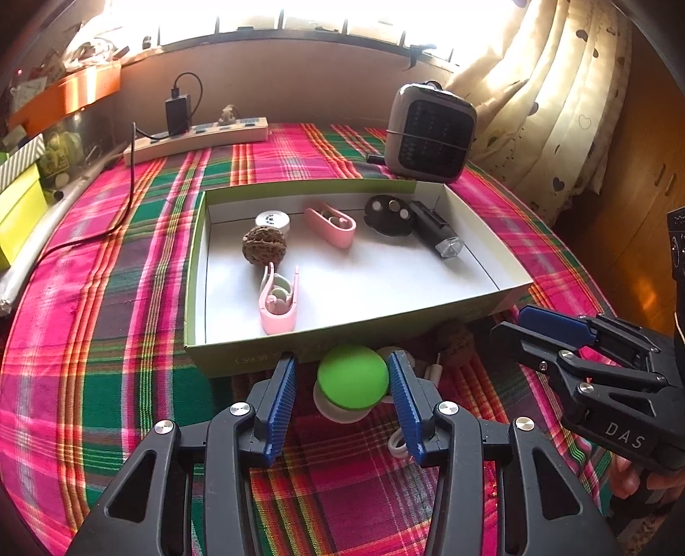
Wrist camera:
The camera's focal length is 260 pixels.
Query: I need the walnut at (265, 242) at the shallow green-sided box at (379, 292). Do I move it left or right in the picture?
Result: right
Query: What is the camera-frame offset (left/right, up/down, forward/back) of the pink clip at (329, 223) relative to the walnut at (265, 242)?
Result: right: 4.0 centimetres, up: 2.1 centimetres and forward: 3.6 centimetres
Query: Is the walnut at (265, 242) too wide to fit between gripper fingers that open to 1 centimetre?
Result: yes
